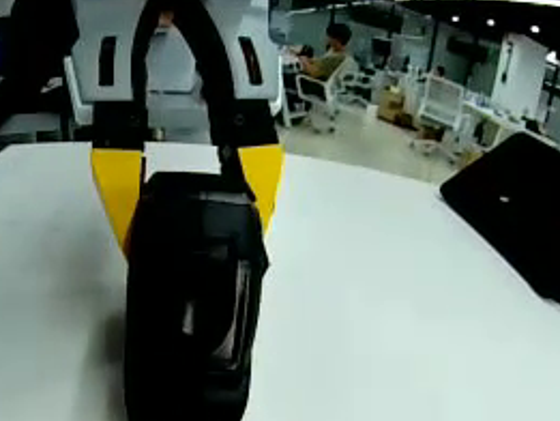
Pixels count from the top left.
Operator: I want to know how far the point at [325, 86] is from the camera.
Robot: 4.09m.
Operator: From the camera, how far is the point at [387, 112]?
Robot: 5.17m.
Operator: Tell me the distance from the viewpoint to the point at [340, 59].
Robot: 4.26m.
Operator: What distance is the point at [134, 196] from the camera at?
Robot: 0.18m.
Operator: Estimate how far from the lens the point at [24, 134] is.
Robot: 0.91m.
Operator: camera to the point at [350, 282] distance pls
Robot: 0.30m.
Operator: how far is it the point at [387, 112] to the point at [451, 52]
Robot: 1.44m.
